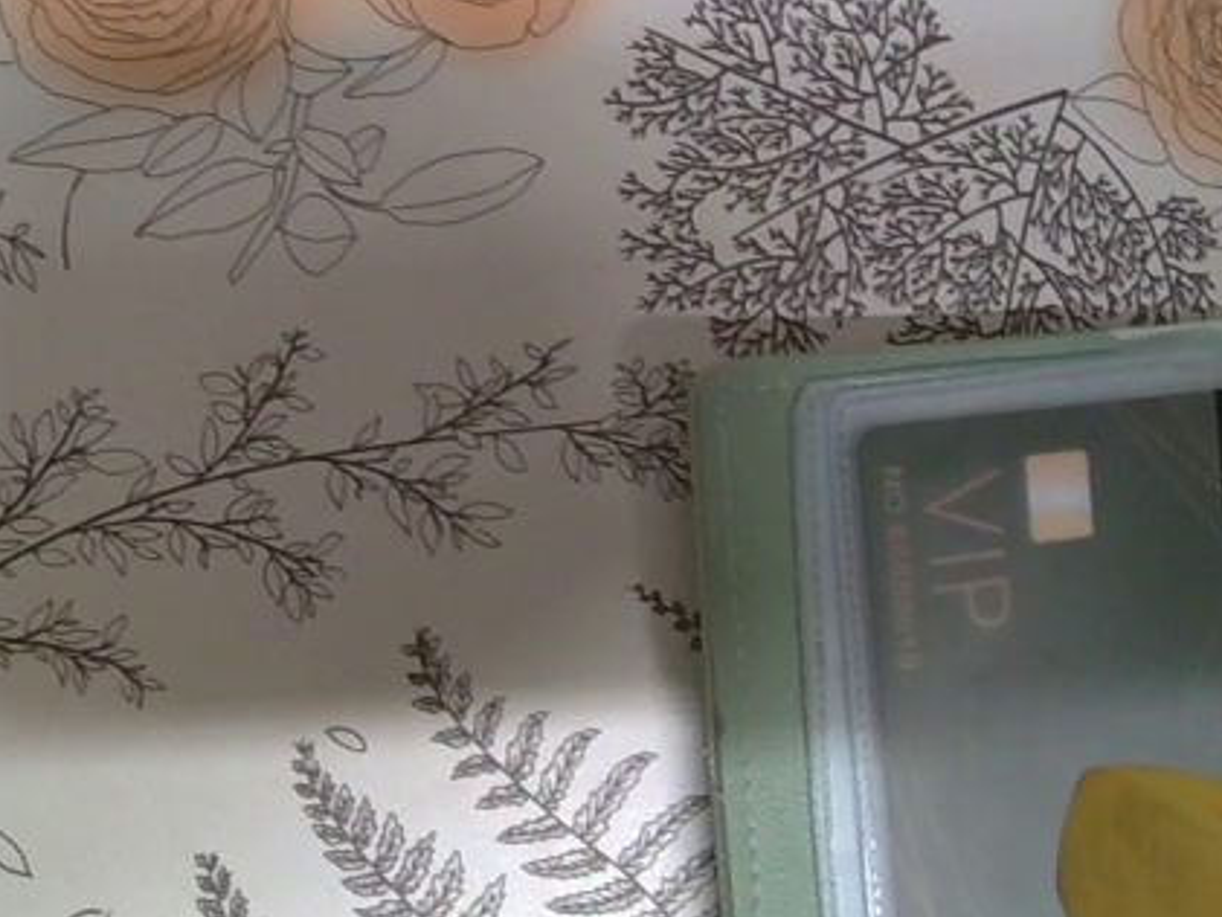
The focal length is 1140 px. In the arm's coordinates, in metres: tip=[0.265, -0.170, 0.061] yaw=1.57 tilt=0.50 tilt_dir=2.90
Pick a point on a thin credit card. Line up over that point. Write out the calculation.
Thin credit card: at (1066, 555)
Where the gripper would land: (461, 698)
Offset right in the picture: about 0.075 m
Offset up in the picture: about 0.017 m
Picture right, in the arm's axes = (cos(yaw), sin(yaw)) = (cos(1.57), sin(1.57)) = (0.001, 1.000)
Picture up, in the arm's axes = (-sin(yaw), cos(yaw)) = (-1.000, 0.001)
Move = offset right * picture right + offset up * picture up = 0.075 * (0.001, 1.000) + 0.017 * (-1.000, 0.001) = (-0.017, 0.075) m
Target = tip + move = (0.265, -0.170) + (-0.017, 0.075) = (0.248, -0.095) m
Distance to move = sqrt((-0.017)^2 + 0.075^2) = 0.077 m
Lined up before the move (within 0.02 m)? 0.077 >= 0.02, so no
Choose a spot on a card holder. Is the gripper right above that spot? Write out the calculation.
Card holder: at (883, 770)
Where the gripper would land: (461, 698)
Offset right in the picture: about 0.053 m
Offset up in the picture: about -0.010 m
Picture right, in the arm's axes = (cos(yaw), sin(yaw)) = (cos(1.57), sin(1.57)) = (0.001, 1.000)
Picture up, in the arm's axes = (-sin(yaw), cos(yaw)) = (-1.000, 0.001)
Move = offset right * picture right + offset up * picture up = 0.053 * (0.001, 1.000) + (-0.010) * (-1.000, 0.001) = (0.010, 0.053) m
Target = tip + move = (0.265, -0.170) + (0.010, 0.053) = (0.275, -0.117) m
Distance to move = sqrt(0.010^2 + 0.053^2) = 0.054 m
Lined up (within 0.02 m)? 0.054 >= 0.02, so no
